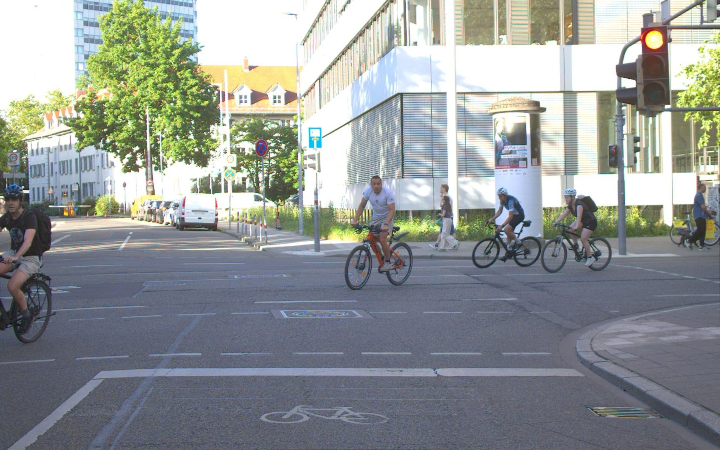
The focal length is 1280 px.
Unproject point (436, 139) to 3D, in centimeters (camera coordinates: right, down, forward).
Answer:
(290, -296, 4713)

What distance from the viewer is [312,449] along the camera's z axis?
26.3 ft

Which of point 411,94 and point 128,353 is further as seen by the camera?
point 411,94

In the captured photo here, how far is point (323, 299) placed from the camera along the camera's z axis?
750 inches

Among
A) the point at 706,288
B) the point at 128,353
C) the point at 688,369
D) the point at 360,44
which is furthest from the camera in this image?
the point at 360,44

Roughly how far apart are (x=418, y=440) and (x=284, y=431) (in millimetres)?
906

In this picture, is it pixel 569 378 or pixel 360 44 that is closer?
pixel 569 378

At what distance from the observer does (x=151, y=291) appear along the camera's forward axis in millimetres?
21208

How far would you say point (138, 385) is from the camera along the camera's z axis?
10.7 meters

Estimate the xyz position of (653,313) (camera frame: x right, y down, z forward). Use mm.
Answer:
(3928, 1226, 17083)

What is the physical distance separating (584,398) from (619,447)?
209cm

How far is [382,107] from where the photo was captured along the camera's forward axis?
5503 centimetres

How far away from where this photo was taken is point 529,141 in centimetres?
3612

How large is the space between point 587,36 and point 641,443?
4094 cm

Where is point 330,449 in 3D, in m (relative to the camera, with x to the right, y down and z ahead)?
(-0.17, 1.42, 8.01)

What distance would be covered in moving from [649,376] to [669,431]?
2.16m

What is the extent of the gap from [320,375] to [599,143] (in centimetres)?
3788

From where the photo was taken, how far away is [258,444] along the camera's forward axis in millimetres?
8113

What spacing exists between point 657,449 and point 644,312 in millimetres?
9030

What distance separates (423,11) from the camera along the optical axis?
2037 inches

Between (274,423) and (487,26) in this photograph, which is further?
(487,26)

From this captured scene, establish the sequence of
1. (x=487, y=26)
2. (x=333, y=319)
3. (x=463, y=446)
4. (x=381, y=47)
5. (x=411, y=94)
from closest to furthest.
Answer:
(x=463, y=446) < (x=333, y=319) < (x=411, y=94) < (x=487, y=26) < (x=381, y=47)

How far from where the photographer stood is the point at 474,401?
397 inches
